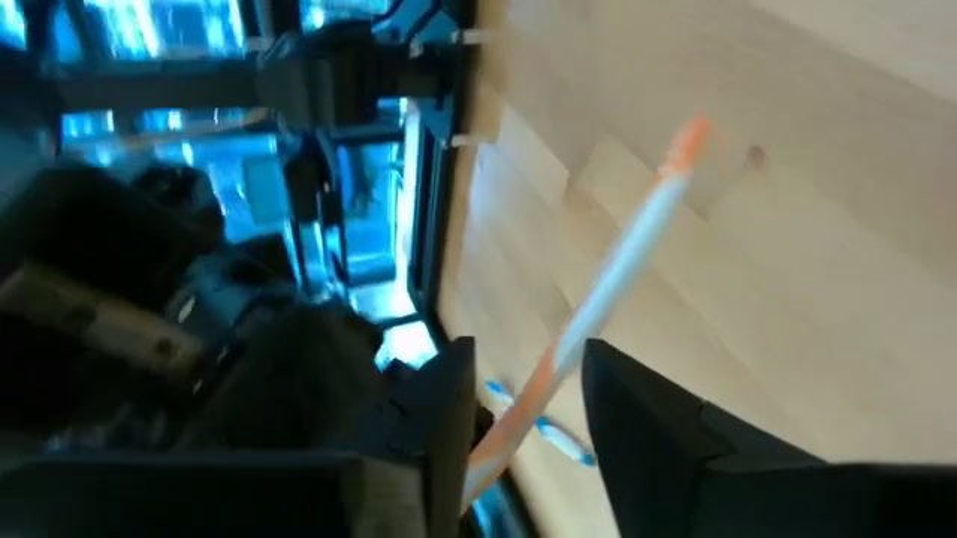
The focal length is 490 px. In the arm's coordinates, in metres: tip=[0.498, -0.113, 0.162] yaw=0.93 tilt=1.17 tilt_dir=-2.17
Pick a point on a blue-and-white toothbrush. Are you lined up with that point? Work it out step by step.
Blue-and-white toothbrush: pixel (554, 432)
Going straight down, the gripper lands at: (947, 257)
Offset right in the image ≈ -0.226 m
Offset up in the image ≈ -0.251 m
Image right, in the arm's axes = (cos(yaw), sin(yaw)) = (cos(0.93), sin(0.93)) = (0.598, 0.802)
Image up, in the arm's axes = (-sin(yaw), cos(yaw)) = (-0.802, 0.598)
Move = offset right × image right + offset up × image up = -0.226 × (0.598, 0.802) + (-0.251) × (-0.802, 0.598) = (0.066, -0.331) m
New position = tip + move = (0.498, -0.113) + (0.066, -0.331) = (0.564, -0.444) m
Distance to move = √(0.066² + (-0.331)²) = 0.338 m
Lined up (within 0.02 m)? 0.338 ≥ 0.02, so no
